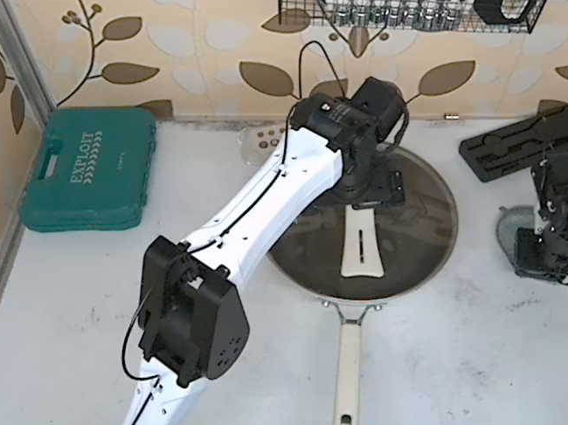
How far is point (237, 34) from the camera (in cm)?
111.7
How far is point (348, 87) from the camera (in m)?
1.21
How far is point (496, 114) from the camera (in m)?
1.26
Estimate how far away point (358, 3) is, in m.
0.87
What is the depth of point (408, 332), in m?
0.96
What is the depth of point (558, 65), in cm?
116.1
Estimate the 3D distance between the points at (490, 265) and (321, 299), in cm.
30.2
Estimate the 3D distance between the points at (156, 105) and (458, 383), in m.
0.76
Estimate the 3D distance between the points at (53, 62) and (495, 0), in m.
0.78
